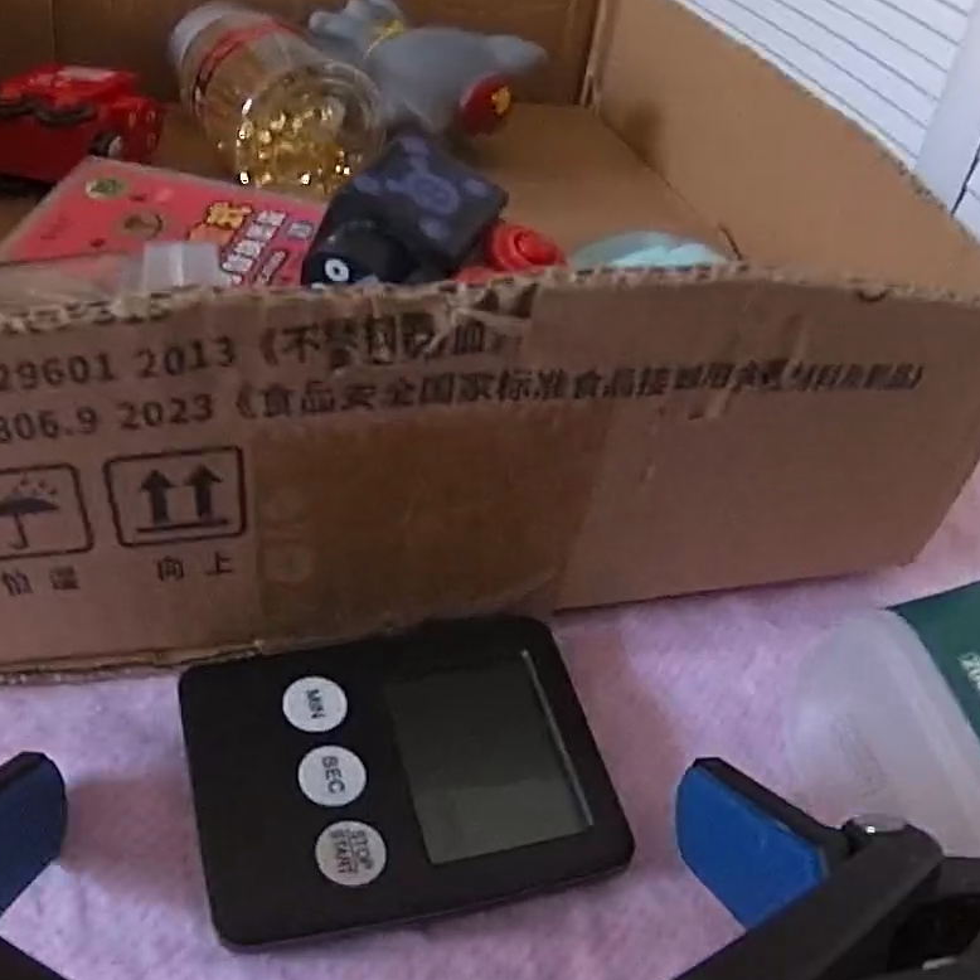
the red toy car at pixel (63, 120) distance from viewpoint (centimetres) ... 24
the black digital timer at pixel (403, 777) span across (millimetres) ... 69
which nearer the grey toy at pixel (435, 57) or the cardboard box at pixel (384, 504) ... cardboard box
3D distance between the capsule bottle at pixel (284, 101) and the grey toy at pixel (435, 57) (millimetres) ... 55
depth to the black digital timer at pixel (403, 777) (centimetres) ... 15
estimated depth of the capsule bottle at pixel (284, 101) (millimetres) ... 243
